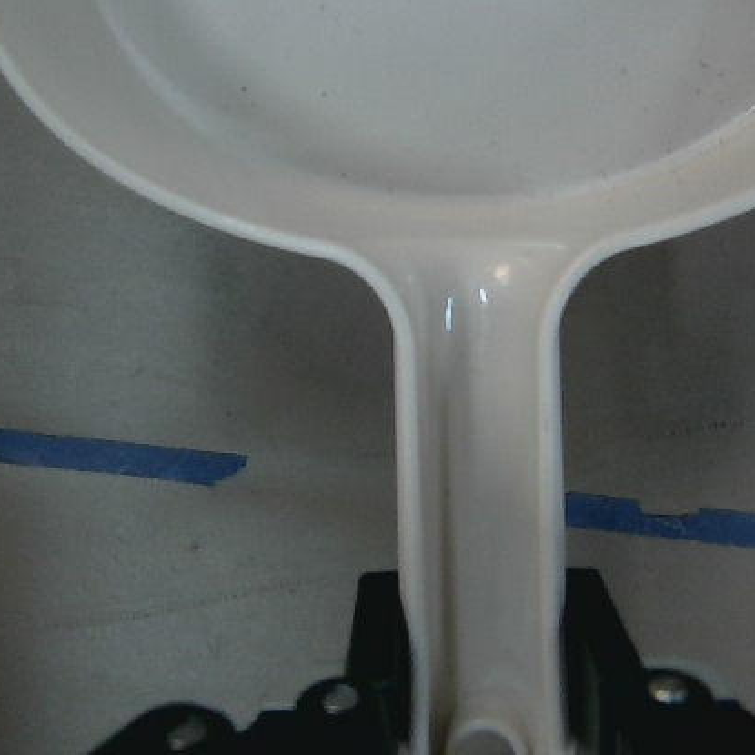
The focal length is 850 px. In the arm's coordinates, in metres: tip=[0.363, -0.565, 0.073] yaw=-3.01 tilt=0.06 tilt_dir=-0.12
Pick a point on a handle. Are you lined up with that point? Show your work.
Handle: at (477, 317)
Where the gripper would land: (477, 622)
Offset right in the image: about 0.002 m
Offset up in the image: about 0.057 m
Image right, in the arm's axes = (cos(yaw), sin(yaw)) = (cos(-3.01), sin(-3.01)) = (-0.991, -0.131)
Image up, in the arm's axes = (-sin(yaw), cos(yaw)) = (0.131, -0.991)
Move = offset right * image right + offset up * image up = 0.002 * (-0.991, -0.131) + 0.057 * (0.131, -0.991) = (0.005, -0.057) m
Target = tip + move = (0.363, -0.565) + (0.005, -0.057) = (0.368, -0.622) m
Length of the move = sqrt(0.005^2 + (-0.057)^2) = 0.057 m
Lined up (within 0.02 m)? 0.057 >= 0.02, so no
